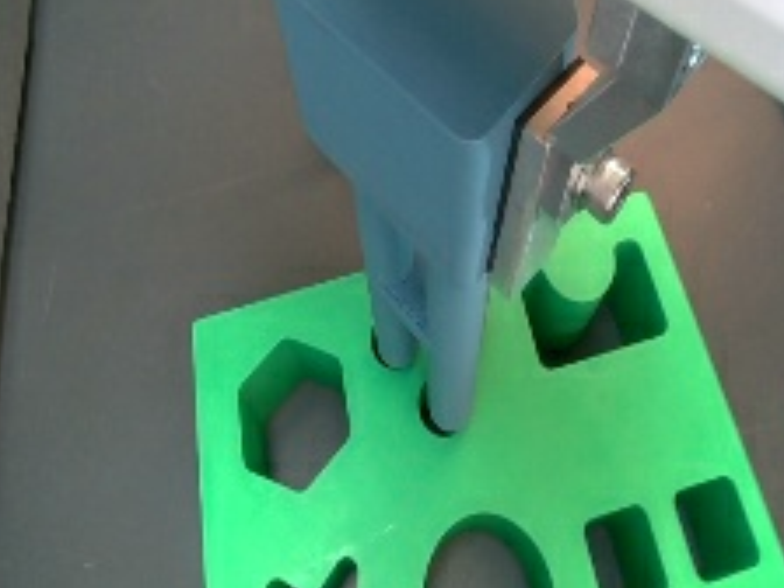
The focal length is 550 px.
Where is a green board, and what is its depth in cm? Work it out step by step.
Location: (631, 463)
Endpoints: (200, 484), (742, 454)
Size in the image = sqrt((742 - 200)**2 + (484 - 454)**2) = 543 px
True size ~ 23.2 cm
Depth = focal length * true size / size in the image = 550 * 23.2 / 543 = 23.5 cm
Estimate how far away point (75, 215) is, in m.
0.345
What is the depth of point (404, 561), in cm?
22.3
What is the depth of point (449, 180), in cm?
11.9
